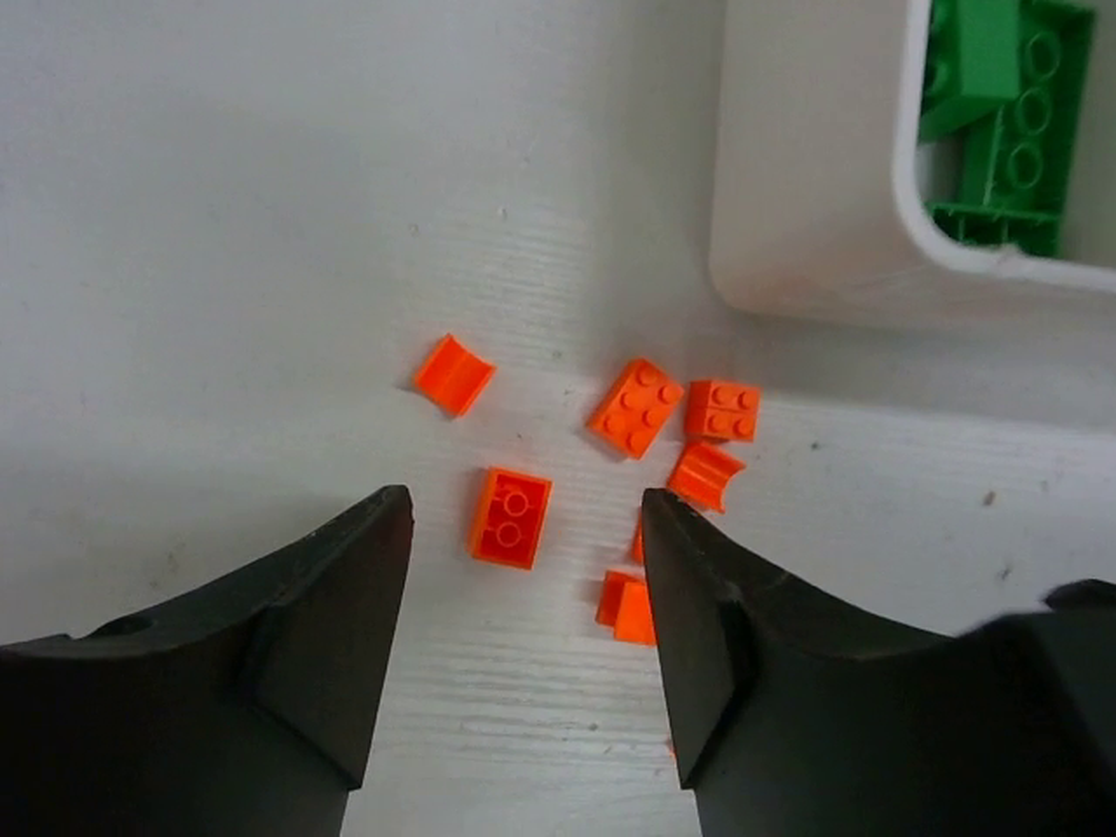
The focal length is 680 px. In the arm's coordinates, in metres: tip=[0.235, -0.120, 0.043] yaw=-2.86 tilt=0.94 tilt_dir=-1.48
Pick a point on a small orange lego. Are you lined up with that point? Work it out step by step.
Small orange lego: pixel (646, 396)
Where the gripper would land, going straight down: (512, 493)
Gap right in the image ≈ 0.038 m
Gap up in the image ≈ 0.026 m
Image right, in the arm's axes = (cos(yaw), sin(yaw)) = (cos(-2.86), sin(-2.86)) = (-0.961, -0.278)
Image up, in the arm's axes = (-sin(yaw), cos(yaw)) = (0.278, -0.961)
Move = gap right × image right + gap up × image up = 0.038 × (-0.961, -0.278) + 0.026 × (0.278, -0.961) = (-0.029, -0.036) m
Goal = tip + move = (0.235, -0.120) + (-0.029, -0.036) = (0.206, -0.156) m
Length of the move = √((-0.029)² + (-0.036)²) = 0.046 m
Lined up (within 0.02 m)? 0.046 ≥ 0.02, so no
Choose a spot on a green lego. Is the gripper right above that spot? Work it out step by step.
Green lego: pixel (970, 79)
Where the gripper would land, going straight down: (512, 493)
Gap right in the image ≈ 0.119 m
Gap up in the image ≈ 0.109 m
Image right, in the arm's axes = (cos(yaw), sin(yaw)) = (cos(-2.86), sin(-2.86)) = (-0.961, -0.278)
Image up, in the arm's axes = (-sin(yaw), cos(yaw)) = (0.278, -0.961)
Move = gap right × image right + gap up × image up = 0.119 × (-0.961, -0.278) + 0.109 × (0.278, -0.961) = (-0.084, -0.138) m
Goal = tip + move = (0.235, -0.120) + (-0.084, -0.138) = (0.151, -0.258) m
Length of the move = √((-0.084)² + (-0.138)²) = 0.162 m
Lined up (within 0.02 m)? 0.162 ≥ 0.02, so no
